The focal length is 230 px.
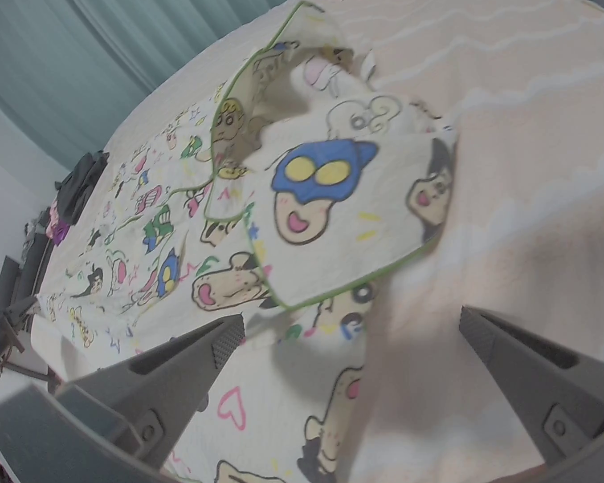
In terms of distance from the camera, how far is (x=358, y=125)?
117 millimetres

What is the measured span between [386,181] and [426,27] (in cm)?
22.6

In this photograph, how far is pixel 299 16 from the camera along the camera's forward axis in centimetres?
12.0

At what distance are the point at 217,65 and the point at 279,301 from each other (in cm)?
67.8

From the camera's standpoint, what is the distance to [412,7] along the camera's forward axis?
194mm

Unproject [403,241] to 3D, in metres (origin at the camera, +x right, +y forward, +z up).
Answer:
(0.044, 0.094, -0.001)

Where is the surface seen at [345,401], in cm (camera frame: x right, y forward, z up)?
(1.6, 8.8, -6.8)

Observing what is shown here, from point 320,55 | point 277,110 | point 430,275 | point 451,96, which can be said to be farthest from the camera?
point 277,110

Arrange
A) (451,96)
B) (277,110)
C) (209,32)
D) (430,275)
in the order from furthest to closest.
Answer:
(209,32)
(277,110)
(451,96)
(430,275)

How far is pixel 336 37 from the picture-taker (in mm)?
136

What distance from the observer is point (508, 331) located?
5.7cm

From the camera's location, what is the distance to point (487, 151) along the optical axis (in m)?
0.093

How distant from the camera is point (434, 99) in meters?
0.123

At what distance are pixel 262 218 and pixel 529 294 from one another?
12.7 centimetres

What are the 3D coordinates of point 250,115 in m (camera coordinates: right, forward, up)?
(-0.046, 0.173, 0.101)

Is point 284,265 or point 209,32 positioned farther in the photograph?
point 209,32

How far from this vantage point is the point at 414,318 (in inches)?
3.53

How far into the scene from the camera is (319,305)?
9.9 cm

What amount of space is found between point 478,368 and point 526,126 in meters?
0.133

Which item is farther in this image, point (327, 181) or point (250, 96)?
point (250, 96)

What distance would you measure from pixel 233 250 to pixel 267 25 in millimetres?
791

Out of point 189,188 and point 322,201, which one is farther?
point 189,188

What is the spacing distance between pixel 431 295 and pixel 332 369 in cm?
5.2
